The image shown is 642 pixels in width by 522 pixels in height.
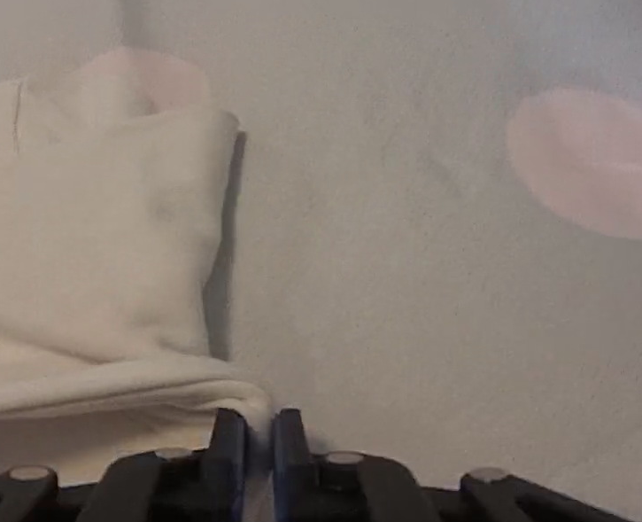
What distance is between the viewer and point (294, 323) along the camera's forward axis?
0.664 ft

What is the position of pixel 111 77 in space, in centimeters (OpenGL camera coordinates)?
(-8.6, 7.6, -25.8)

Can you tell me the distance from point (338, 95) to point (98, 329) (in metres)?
0.130

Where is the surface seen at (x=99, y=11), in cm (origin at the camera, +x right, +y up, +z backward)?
(-10.1, 11.6, -28.1)

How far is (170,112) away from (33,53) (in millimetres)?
93

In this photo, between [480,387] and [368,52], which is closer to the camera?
[480,387]

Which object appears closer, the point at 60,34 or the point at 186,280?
the point at 186,280

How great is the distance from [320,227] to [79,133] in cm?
10.0

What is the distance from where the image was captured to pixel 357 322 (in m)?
0.202

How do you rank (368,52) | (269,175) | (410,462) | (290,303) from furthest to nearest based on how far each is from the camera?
(368,52), (269,175), (290,303), (410,462)

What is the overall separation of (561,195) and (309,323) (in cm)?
10.0

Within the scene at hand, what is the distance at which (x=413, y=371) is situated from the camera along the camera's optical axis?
0.194 meters

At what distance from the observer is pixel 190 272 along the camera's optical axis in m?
0.186

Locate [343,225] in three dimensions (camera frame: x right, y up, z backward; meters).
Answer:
(0.007, 0.012, -0.219)

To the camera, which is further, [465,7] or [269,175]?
[465,7]

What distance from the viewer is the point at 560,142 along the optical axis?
234mm

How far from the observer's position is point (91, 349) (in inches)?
6.54

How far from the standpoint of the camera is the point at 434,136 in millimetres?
237

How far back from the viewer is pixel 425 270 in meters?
0.210

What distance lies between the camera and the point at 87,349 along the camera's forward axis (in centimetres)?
16.6

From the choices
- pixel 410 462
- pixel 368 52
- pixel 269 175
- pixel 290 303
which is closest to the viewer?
pixel 410 462

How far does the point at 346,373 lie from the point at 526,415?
5.5cm
